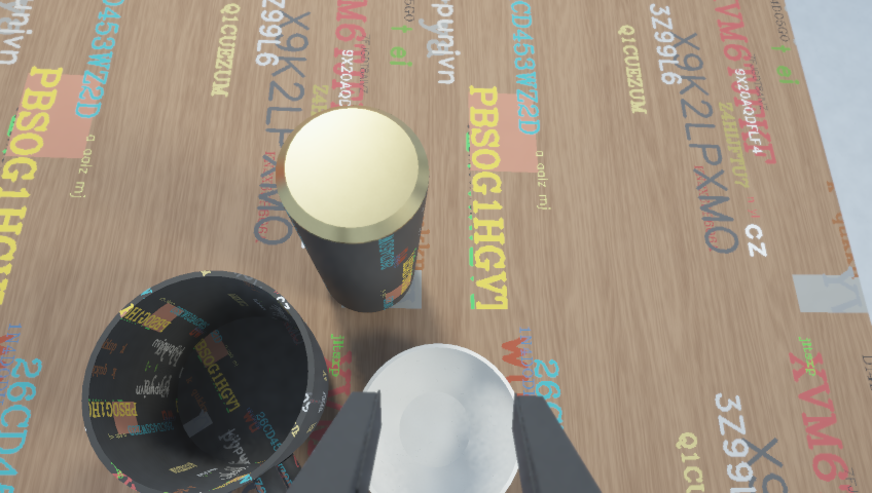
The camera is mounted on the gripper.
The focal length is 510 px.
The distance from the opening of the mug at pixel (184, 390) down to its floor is 3.0 inches.
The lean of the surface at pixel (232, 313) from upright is 4°.
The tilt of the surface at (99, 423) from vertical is 0°.
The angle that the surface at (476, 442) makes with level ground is 38°.
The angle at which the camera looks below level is 71°.
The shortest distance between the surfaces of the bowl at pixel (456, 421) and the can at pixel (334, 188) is 1.1 inches.
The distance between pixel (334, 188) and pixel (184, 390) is 6.6 inches.
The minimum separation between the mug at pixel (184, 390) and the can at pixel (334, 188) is 0.8 inches.
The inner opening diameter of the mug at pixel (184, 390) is 3.2 inches.
